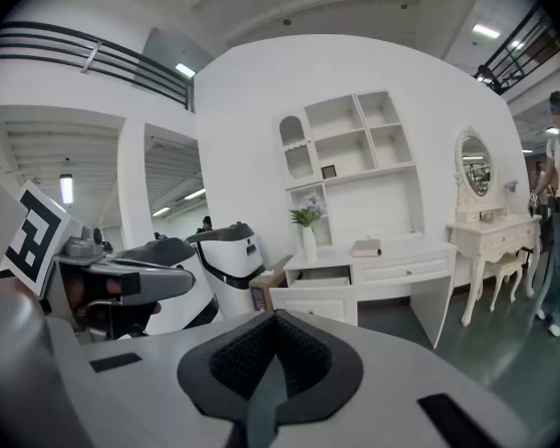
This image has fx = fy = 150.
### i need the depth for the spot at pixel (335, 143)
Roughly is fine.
About 113 cm from the camera.

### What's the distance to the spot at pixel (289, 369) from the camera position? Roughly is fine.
I'd estimate 8 cm.

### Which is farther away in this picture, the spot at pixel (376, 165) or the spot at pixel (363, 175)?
My answer is the spot at pixel (363, 175).

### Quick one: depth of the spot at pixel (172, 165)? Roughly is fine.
I'd say 247 cm.

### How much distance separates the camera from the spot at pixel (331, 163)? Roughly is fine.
That's 125 cm.

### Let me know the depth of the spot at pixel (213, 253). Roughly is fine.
Its depth is about 104 cm.

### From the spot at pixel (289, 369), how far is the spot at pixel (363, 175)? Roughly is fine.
Around 127 cm.

